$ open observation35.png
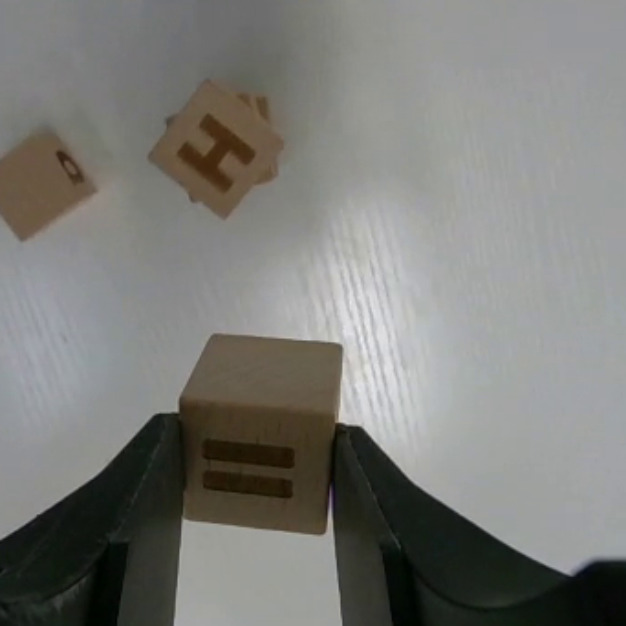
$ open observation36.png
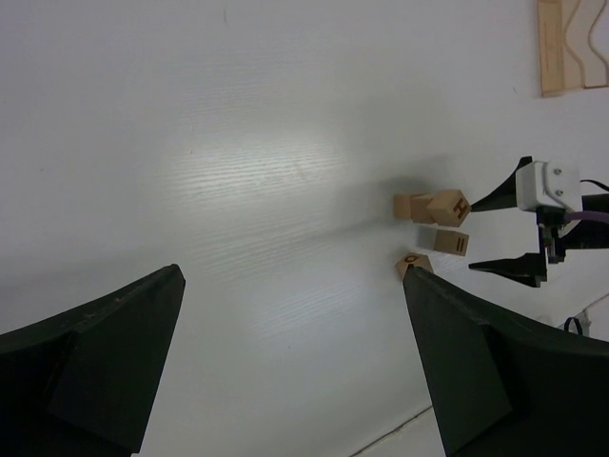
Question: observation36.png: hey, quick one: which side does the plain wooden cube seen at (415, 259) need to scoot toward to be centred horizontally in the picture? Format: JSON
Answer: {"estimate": "left"}

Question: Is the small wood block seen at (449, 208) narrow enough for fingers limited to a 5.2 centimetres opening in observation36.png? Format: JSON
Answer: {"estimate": true}

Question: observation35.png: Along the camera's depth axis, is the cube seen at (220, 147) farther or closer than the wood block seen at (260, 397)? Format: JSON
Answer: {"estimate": "farther"}

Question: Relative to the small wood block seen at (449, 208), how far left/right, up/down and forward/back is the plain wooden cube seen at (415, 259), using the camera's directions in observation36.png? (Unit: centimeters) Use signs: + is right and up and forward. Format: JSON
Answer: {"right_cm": -1.4, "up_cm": -6.0, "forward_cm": 7.7}

